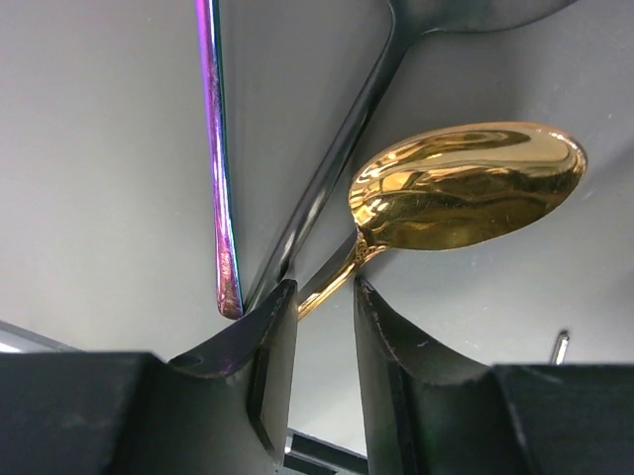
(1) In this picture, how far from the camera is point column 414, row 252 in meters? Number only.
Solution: 0.13
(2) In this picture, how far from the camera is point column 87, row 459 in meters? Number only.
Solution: 0.03
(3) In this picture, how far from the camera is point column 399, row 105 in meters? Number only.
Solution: 0.10
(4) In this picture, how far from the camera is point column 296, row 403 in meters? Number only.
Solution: 0.24
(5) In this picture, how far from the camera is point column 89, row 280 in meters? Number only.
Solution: 0.18
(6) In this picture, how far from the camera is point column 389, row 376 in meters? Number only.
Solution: 0.06
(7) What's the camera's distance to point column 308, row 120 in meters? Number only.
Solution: 0.10
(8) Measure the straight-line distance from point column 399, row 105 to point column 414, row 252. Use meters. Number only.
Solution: 0.05
